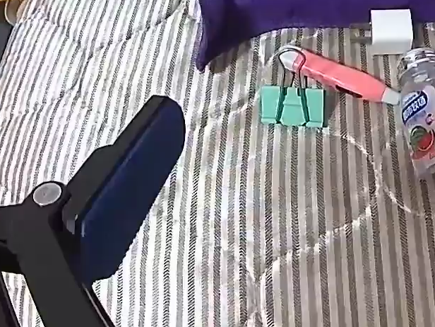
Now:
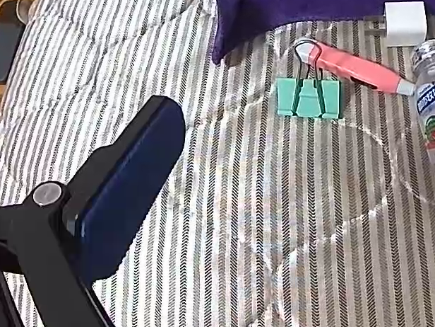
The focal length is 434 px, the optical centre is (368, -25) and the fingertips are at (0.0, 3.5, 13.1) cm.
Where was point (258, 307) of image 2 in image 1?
[241, 316]
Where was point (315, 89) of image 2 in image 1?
[299, 97]
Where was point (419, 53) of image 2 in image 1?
[405, 62]
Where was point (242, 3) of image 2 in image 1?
[227, 10]
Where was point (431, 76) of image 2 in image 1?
[417, 85]
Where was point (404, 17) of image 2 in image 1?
[391, 25]
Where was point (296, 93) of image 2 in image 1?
[280, 101]
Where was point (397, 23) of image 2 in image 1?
[383, 31]
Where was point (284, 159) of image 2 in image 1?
[268, 168]
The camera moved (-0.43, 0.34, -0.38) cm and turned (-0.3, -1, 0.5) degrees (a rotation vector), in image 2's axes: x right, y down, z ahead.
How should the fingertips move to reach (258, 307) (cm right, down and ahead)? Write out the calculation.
Match in image 1: (241, 316)
Lens distortion: too large to triangulate
Estimated depth ≈ 19.1 cm
Right of the camera ≈ -6.4 cm
Down from the camera ≈ 19.2 cm
Offset = (right, down, depth) − fingertips = (-6.4, 19.2, 19.1) − (0.0, 3.5, 13.1) = (-6.4, 15.7, 6.0) cm
Between the fingers? no
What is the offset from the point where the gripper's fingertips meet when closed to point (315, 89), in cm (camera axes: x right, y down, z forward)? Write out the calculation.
Match in image 1: (299, 97)
Lens distortion: small
With the camera's turn undone = (299, 97) rotated by (0.3, 1, -0.5) degrees = (308, 95)
Parallax in x = 308 − 315 = -7 px, too small to triangulate
Estimated depth ≈ 27.9 cm
Right of the camera ≈ -3.5 cm
Down from the camera ≈ 7.5 cm
Offset = (right, down, depth) − fingertips = (-3.5, 7.5, 27.9) − (0.0, 3.5, 13.1) = (-3.5, 4.0, 14.8) cm
Between the fingers? no
